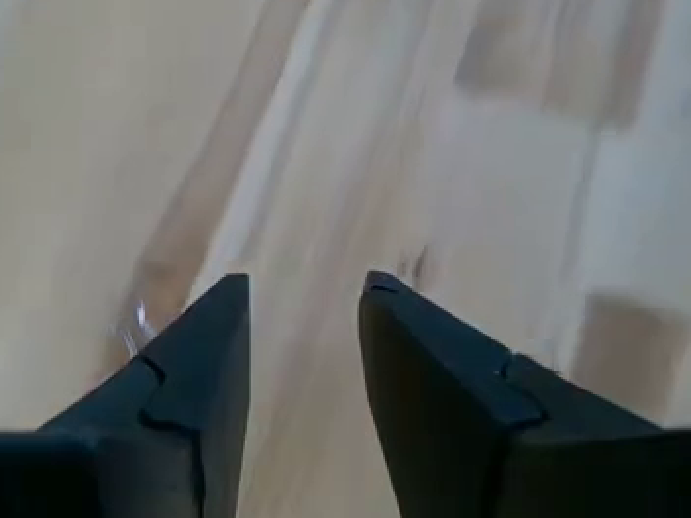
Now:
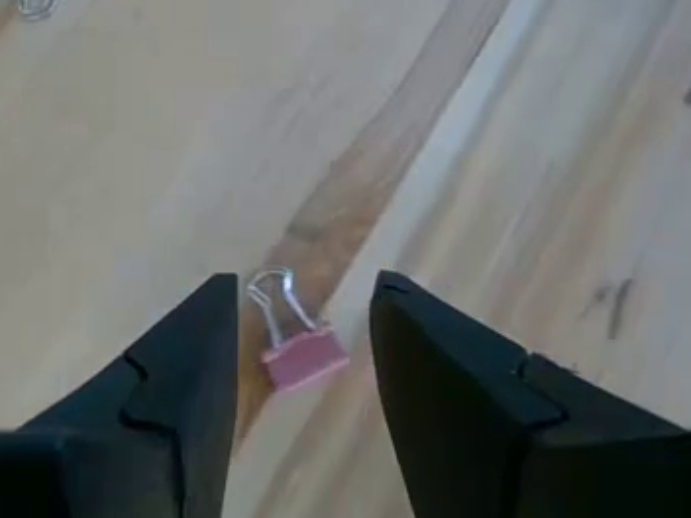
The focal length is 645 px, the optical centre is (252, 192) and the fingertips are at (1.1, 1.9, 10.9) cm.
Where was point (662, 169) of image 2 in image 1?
[442, 146]
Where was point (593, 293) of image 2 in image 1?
[398, 263]
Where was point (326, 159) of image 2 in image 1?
[165, 199]
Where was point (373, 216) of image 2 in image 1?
[208, 239]
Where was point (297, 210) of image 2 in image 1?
[145, 247]
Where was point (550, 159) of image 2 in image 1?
[347, 158]
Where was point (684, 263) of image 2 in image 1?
[469, 224]
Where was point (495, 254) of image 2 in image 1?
[311, 246]
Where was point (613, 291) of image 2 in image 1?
[414, 259]
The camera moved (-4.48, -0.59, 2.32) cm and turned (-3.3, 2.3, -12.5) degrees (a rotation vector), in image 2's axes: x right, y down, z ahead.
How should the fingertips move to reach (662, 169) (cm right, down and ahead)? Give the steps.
In image 1: (442, 146)
Lens distortion: small
With the camera's turn undone = (442, 146) rotated by (3.3, -2.3, 12.5) degrees = (424, 149)
Disparity in x = 424 - 662 = -238 px
Pixels from centre = 424 - 252 = 172 px
Depth = (focal length · move right - pixels from centre · move ahead) / disparity = (645 · (-4.48) - 172 · 2.32) / (-238) = (-2889.6 - 399.04) / (-238) = -3288.64 / (-238) = 13.8 cm
Right of the camera = (x - centre x) · depth / focal length = (662 - 252) · 13.8 / 645 = 8.8 cm
Down from the camera = (y - centre y) · depth / focal length = (169 - 192) · 13.8 / 645 = -0.5 cm
From the fingertips = (right, down, depth) - fingertips = (8.8, -0.5, 13.8) - (1.1, 1.9, 10.9) = (7.7, -2.4, 2.9) cm
Is that point where the fingertips would close? no
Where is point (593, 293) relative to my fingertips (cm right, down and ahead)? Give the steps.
In image 1: (398, 263)
Lens distortion: small
With the camera's turn undone = (398, 263) rotated by (3.3, -2.3, 12.5) degrees = (356, 252)
Disparity in x = 356 - 593 = -237 px
Pixels from centre = 356 - 252 = 104 px
Depth = (focal length · move right - pixels from centre · move ahead) / disparity = (645 · (-4.48) - 104 · 2.32) / (-237) = (-2889.6 - 241.28) / (-237) = -3130.88 / (-237) = 13.2 cm
Right of the camera = (x - centre x) · depth / focal length = (593 - 252) · 13.2 / 645 = 7.0 cm
Down from the camera = (y - centre y) · depth / focal length = (293 - 192) · 13.2 / 645 = 2.1 cm
From the fingertips = (right, down, depth) - fingertips = (7.0, 2.1, 13.2) - (1.1, 1.9, 10.9) = (5.9, 0.2, 2.3) cm
Is that point where the fingertips would close? no
